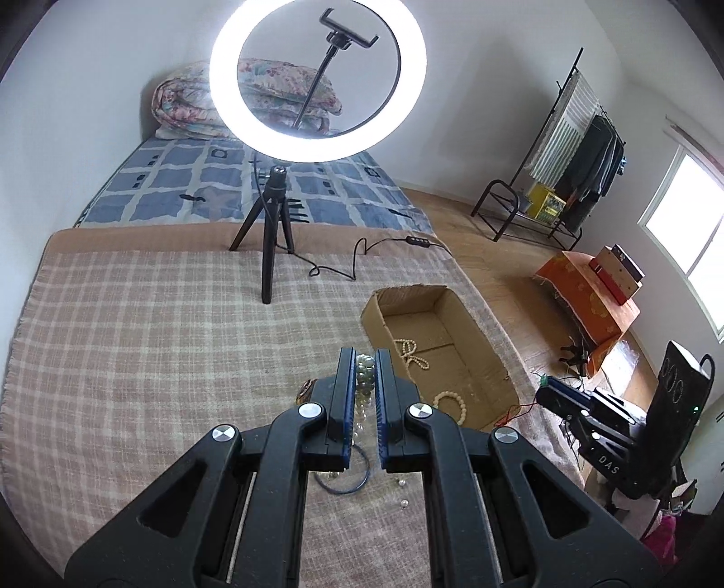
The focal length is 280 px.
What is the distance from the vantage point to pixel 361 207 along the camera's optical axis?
77.5cm

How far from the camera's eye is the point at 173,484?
4.4 cm

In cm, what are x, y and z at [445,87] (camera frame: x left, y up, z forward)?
(-52.8, 127.7, 140.6)

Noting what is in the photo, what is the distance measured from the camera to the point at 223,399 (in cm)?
28.9

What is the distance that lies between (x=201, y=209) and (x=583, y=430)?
28.46 inches

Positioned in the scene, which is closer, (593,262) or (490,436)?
(490,436)

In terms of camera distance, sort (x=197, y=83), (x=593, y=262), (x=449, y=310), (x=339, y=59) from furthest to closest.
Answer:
(x=593, y=262), (x=339, y=59), (x=197, y=83), (x=449, y=310)

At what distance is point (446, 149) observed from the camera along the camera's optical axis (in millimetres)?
1786

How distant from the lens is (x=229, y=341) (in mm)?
349

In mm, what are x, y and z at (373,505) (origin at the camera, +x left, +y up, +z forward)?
(-12, -260, 254)

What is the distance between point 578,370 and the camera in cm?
110.1

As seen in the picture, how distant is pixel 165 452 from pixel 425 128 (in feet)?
6.48

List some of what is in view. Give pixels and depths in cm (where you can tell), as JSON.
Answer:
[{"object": "plaid blanket", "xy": [135, 343], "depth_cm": 28.0}, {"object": "beaded bracelet", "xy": [450, 402]}, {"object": "blue bangle", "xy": [348, 479]}]

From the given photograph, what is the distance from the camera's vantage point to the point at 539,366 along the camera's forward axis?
1.05m

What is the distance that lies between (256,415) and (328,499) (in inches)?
5.15

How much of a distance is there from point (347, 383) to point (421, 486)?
0.30 meters

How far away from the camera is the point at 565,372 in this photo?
1.08 m

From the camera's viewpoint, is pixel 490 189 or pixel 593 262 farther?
pixel 490 189
